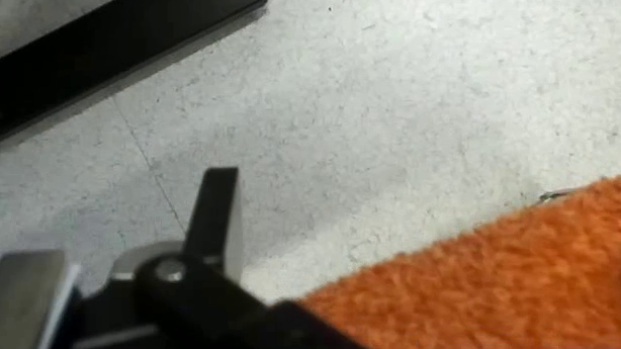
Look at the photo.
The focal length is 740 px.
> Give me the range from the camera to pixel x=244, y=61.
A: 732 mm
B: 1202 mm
A
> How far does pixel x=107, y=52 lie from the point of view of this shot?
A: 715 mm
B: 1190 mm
A
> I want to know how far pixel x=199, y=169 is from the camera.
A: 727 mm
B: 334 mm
A
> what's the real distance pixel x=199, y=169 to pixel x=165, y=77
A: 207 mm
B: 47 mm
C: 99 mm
C
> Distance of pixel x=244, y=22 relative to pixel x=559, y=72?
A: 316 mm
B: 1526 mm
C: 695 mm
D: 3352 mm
A
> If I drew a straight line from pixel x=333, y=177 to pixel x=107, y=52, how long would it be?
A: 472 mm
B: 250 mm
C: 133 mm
B
